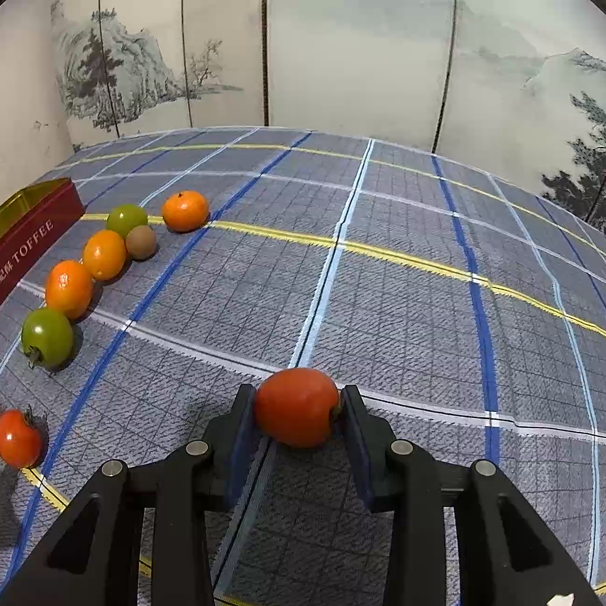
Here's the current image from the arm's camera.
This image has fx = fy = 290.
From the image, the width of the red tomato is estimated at 3 cm.
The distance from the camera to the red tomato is 10 cm.
